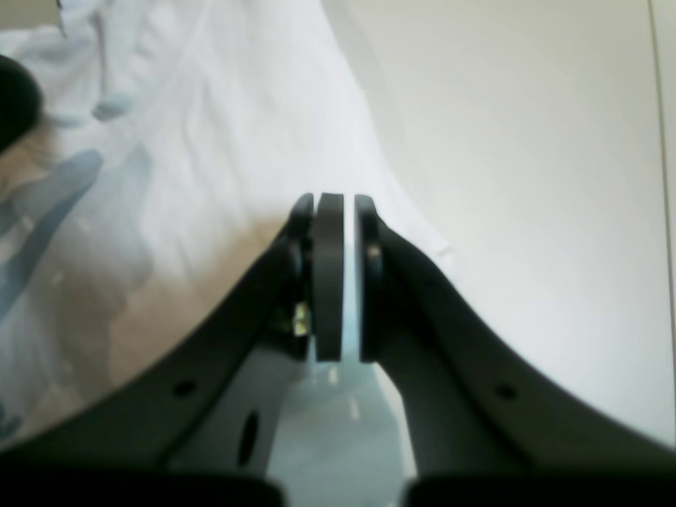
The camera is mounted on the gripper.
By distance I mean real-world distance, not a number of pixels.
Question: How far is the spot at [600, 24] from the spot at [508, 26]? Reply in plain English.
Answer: They're about 5.6cm apart.

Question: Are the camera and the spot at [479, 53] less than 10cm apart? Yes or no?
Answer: no

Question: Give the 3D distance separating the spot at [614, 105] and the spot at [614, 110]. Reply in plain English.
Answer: 0.3cm or so.

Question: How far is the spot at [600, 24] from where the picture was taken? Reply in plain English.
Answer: 23.3cm from the camera.

